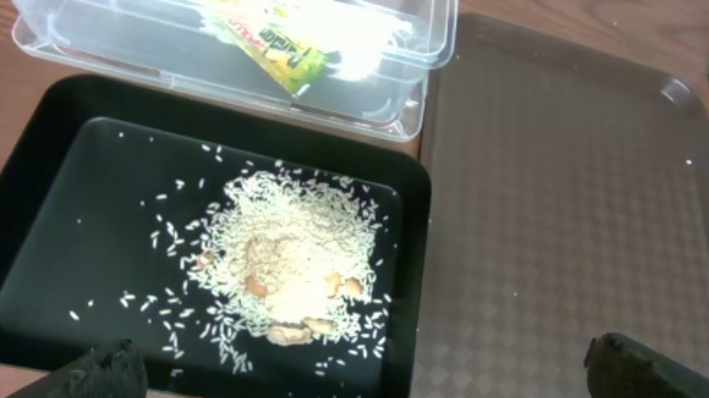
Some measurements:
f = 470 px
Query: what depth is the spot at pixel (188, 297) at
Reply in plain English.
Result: The z-distance from the camera to the spot at pixel (188, 297) is 31.3 centimeters.
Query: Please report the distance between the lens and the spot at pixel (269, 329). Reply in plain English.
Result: The spot at pixel (269, 329) is at a depth of 31.4 centimeters.
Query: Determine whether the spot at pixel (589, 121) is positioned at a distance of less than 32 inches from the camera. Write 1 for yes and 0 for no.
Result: 1
